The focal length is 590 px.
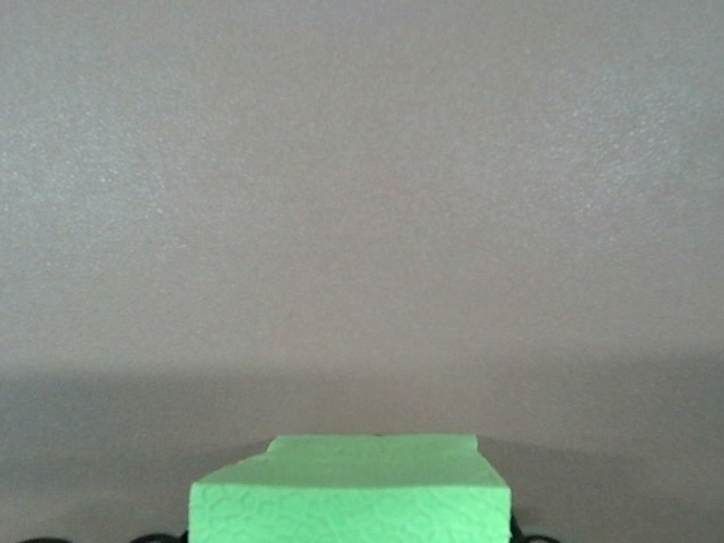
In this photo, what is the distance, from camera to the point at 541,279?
0.521 feet

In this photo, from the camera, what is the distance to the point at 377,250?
163mm

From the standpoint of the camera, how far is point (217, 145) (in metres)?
0.167

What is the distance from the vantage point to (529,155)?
15.9cm

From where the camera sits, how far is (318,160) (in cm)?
16.4

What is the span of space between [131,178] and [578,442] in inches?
5.73

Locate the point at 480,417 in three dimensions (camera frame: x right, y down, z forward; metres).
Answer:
(0.033, 0.041, 0.160)

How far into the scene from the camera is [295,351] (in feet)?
0.539

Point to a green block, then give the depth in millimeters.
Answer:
(351,527), 109 millimeters

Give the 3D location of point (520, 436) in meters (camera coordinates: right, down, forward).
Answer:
(0.044, 0.046, 0.159)

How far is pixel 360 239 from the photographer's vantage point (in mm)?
163

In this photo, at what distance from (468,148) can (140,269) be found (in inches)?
3.85

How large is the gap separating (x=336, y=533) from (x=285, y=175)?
0.096 metres

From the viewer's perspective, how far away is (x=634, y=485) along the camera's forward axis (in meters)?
0.156

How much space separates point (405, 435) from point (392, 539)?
54 millimetres
